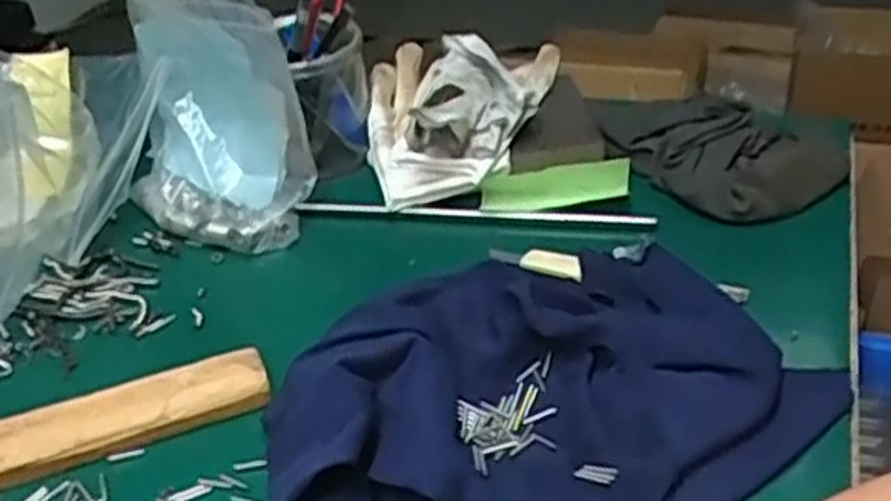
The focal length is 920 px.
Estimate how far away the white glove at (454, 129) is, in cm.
63.7
